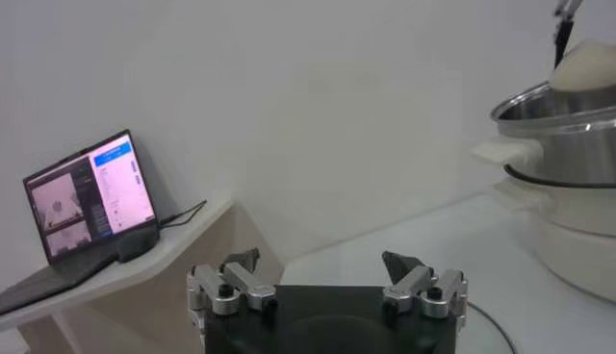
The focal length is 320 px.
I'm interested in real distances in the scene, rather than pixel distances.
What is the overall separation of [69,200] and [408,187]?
0.833 metres

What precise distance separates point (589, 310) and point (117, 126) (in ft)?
3.033

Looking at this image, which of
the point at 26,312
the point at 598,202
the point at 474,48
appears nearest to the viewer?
the point at 598,202

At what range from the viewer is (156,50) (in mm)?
705

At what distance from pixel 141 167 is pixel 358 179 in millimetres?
514

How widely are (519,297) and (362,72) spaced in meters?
0.489

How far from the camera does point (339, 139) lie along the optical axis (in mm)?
715

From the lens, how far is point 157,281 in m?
0.833

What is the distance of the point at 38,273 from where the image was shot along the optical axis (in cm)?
75.2

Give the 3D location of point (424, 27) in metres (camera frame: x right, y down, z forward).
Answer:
(0.233, -0.304, 0.634)

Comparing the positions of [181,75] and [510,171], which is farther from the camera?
[181,75]

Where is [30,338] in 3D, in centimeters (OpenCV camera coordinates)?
(-79.7, 45.6, 89.8)

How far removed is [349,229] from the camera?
768 mm

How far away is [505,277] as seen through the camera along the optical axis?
17.67 inches

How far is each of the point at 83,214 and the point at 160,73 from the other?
1.323ft

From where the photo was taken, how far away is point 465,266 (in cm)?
50.4

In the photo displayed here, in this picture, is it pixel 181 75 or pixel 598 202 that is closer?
pixel 598 202

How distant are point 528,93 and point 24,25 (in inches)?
40.68

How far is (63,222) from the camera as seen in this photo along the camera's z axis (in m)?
0.795

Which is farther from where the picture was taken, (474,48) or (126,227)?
(126,227)

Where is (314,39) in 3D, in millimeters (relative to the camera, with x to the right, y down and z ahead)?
(10, -290, 664)

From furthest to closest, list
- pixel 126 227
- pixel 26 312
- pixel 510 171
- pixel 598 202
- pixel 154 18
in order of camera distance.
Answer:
1. pixel 126 227
2. pixel 154 18
3. pixel 26 312
4. pixel 510 171
5. pixel 598 202

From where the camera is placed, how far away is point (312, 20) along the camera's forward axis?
0.654 meters
